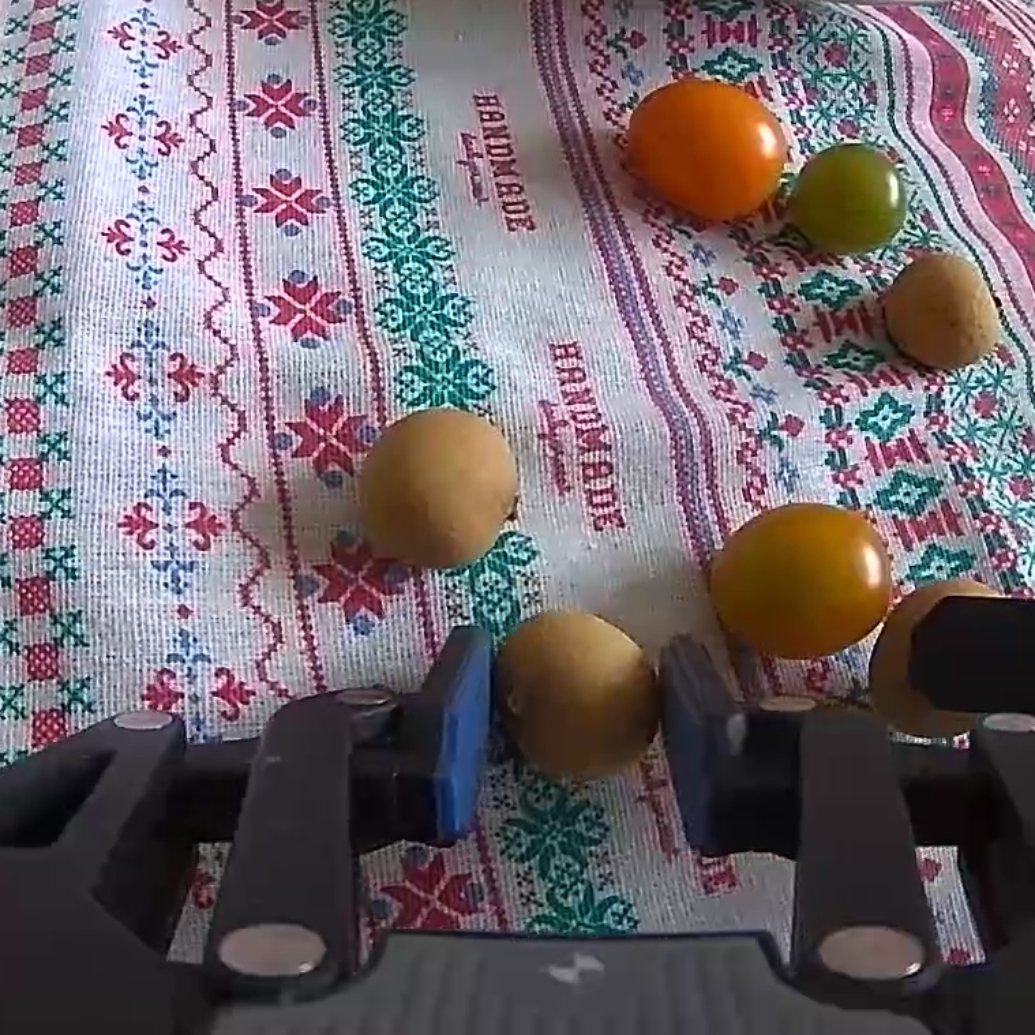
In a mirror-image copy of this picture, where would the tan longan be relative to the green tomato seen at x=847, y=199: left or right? Right.
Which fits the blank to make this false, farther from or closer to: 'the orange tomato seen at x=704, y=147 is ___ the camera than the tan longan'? Closer to.
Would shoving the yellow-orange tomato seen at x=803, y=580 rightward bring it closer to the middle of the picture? No.
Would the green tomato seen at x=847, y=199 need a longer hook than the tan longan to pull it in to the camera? Yes.
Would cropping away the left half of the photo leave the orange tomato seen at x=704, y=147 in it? Yes.
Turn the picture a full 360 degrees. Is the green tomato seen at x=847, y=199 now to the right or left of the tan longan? Right.
